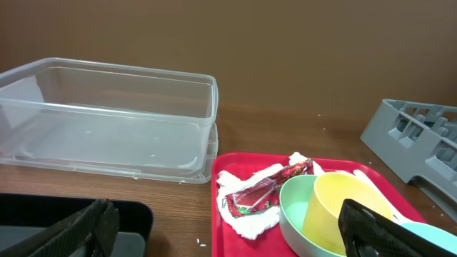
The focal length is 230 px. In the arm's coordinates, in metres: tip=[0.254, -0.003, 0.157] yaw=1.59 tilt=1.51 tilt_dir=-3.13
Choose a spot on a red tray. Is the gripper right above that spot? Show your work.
Red tray: at (241, 163)
Where the gripper would land: below the image
Error right in the image ≈ 0.046 m
Error up in the image ≈ 0.249 m
Image right, in the arm's axes = (cos(yaw), sin(yaw)) = (cos(1.59), sin(1.59)) = (-0.019, 1.000)
Image up, in the arm's axes = (-sin(yaw), cos(yaw)) = (-1.000, -0.019)
Move = error right × image right + error up × image up = 0.046 × (-0.019, 1.000) + 0.249 × (-1.000, -0.019) = (-0.250, 0.041) m
Goal = tip + move = (0.254, -0.003) + (-0.250, 0.041) = (0.004, 0.038) m
Length of the move = √((-0.250)² + 0.041²) = 0.253 m
Lined up (within 0.02 m)? 0.253 ≥ 0.02, so no
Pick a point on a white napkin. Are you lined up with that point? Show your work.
White napkin: at (250, 225)
Where the gripper would land: below the image
Error right in the image ≈ 0.050 m
Error up in the image ≈ 0.122 m
Image right, in the arm's axes = (cos(yaw), sin(yaw)) = (cos(1.59), sin(1.59)) = (-0.019, 1.000)
Image up, in the arm's axes = (-sin(yaw), cos(yaw)) = (-1.000, -0.019)
Move = error right × image right + error up × image up = 0.050 × (-0.019, 1.000) + 0.122 × (-1.000, -0.019) = (-0.123, 0.048) m
Goal = tip + move = (0.254, -0.003) + (-0.123, 0.048) = (0.131, 0.045) m
Length of the move = √((-0.123)² + 0.048²) = 0.132 m
Lined up (within 0.02 m)? 0.132 ≥ 0.02, so no
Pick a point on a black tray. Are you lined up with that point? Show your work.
Black tray: at (31, 213)
Where the gripper would land: below the image
Error right in the image ≈ -0.187 m
Error up in the image ≈ 0.099 m
Image right, in the arm's axes = (cos(yaw), sin(yaw)) = (cos(1.59), sin(1.59)) = (-0.019, 1.000)
Image up, in the arm's axes = (-sin(yaw), cos(yaw)) = (-1.000, -0.019)
Move = error right × image right + error up × image up = -0.187 × (-0.019, 1.000) + 0.099 × (-1.000, -0.019) = (-0.095, -0.189) m
Goal = tip + move = (0.254, -0.003) + (-0.095, -0.189) = (0.159, -0.192) m
Length of the move = √((-0.095)² + (-0.189)²) = 0.212 m
Lined up (within 0.02 m)? 0.212 ≥ 0.02, so no
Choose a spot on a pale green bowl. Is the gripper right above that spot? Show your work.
Pale green bowl: at (298, 185)
Where the gripper would land: below the image
Error right in the image ≈ 0.114 m
Error up in the image ≈ 0.169 m
Image right, in the arm's axes = (cos(yaw), sin(yaw)) = (cos(1.59), sin(1.59)) = (-0.019, 1.000)
Image up, in the arm's axes = (-sin(yaw), cos(yaw)) = (-1.000, -0.019)
Move = error right × image right + error up × image up = 0.114 × (-0.019, 1.000) + 0.169 × (-1.000, -0.019) = (-0.171, 0.111) m
Goal = tip + move = (0.254, -0.003) + (-0.171, 0.111) = (0.083, 0.108) m
Length of the move = √((-0.171)² + 0.111²) = 0.204 m
Lined up (within 0.02 m)? 0.204 ≥ 0.02, so no
